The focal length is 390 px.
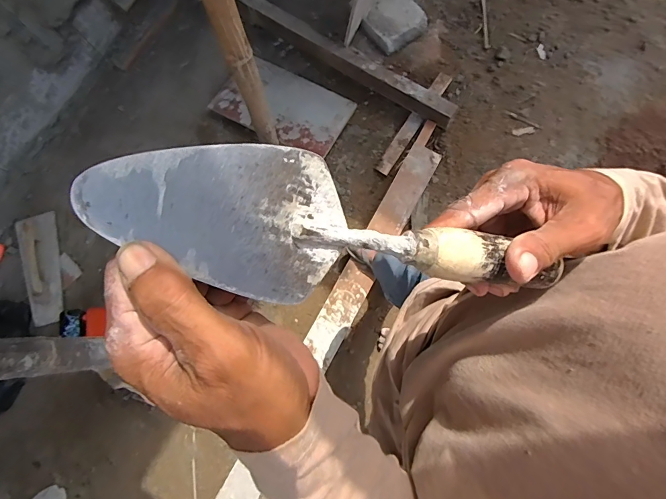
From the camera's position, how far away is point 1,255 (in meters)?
1.423

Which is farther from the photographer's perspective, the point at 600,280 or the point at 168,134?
the point at 168,134

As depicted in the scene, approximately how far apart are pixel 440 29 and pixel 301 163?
155.7 centimetres

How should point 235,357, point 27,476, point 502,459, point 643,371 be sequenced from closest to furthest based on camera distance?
point 235,357 < point 643,371 < point 502,459 < point 27,476

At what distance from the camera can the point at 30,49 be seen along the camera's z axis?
1290 mm

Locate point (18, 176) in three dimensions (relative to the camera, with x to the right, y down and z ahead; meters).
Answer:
(-1.198, -0.281, 1.491)

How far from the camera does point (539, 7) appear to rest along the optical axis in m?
1.521

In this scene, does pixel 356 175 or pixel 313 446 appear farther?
pixel 356 175

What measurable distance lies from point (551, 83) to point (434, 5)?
547 mm

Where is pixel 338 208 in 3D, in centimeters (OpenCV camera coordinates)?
(0.4, -2.6, 24.2)

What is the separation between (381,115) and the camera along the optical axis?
146.4 cm

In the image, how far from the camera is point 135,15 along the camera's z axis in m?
1.502

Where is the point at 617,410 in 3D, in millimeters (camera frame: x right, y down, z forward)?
(143, 81, 192)

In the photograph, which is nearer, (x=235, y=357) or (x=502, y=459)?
(x=235, y=357)

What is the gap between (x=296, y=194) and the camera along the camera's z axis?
222mm

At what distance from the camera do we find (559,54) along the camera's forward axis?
148.8 centimetres

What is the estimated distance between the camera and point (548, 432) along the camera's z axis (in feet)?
0.702

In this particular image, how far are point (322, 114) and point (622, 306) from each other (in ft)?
4.551

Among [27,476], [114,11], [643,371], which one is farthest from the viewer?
[114,11]

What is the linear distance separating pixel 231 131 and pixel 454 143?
2.741 ft

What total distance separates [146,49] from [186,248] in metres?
1.706

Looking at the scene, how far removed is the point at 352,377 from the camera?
1.322 m

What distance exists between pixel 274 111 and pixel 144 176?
4.590 feet
